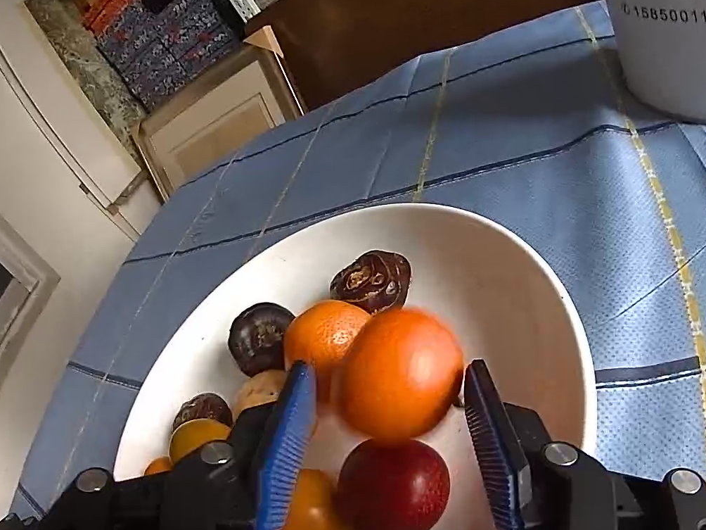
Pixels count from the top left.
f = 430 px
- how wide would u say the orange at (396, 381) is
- ~3.4 centimeters
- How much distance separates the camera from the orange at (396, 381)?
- ~11.6 centimeters
